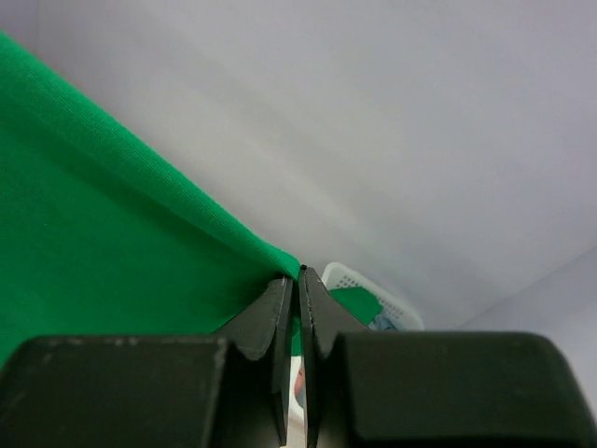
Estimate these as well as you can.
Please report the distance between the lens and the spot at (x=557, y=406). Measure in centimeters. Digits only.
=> 3
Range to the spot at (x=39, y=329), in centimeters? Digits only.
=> 17
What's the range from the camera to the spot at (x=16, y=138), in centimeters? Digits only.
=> 12
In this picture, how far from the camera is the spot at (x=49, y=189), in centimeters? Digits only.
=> 12
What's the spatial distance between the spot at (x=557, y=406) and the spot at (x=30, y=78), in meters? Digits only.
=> 0.13
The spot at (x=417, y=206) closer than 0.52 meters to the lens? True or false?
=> False
